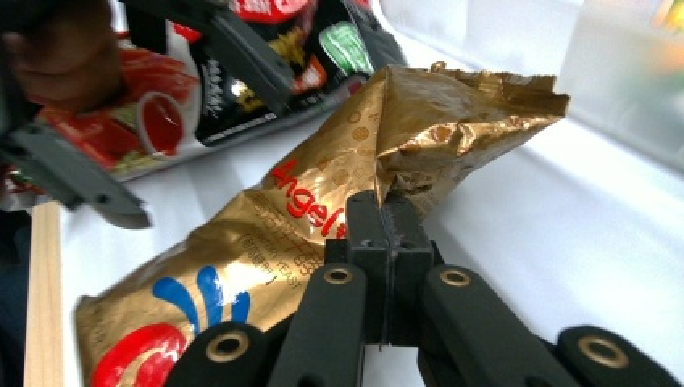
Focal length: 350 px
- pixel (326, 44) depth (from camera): 0.174 meters.
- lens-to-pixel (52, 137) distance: 0.102 meters.
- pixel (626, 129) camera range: 0.136 meters.
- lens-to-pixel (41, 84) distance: 0.142 meters.
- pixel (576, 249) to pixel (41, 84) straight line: 0.218 meters.
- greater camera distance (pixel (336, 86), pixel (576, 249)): Pixel (336, 86).
